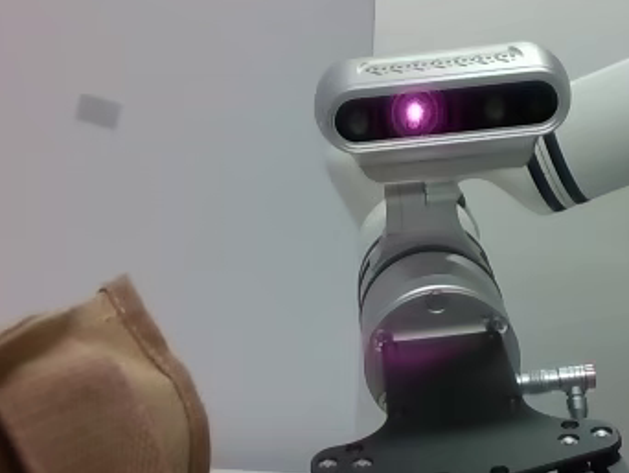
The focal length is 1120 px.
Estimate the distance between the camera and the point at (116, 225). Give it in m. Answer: 0.87 m
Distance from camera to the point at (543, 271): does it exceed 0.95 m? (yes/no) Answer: yes
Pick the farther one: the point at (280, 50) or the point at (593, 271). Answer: the point at (593, 271)
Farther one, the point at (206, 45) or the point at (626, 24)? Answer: the point at (626, 24)
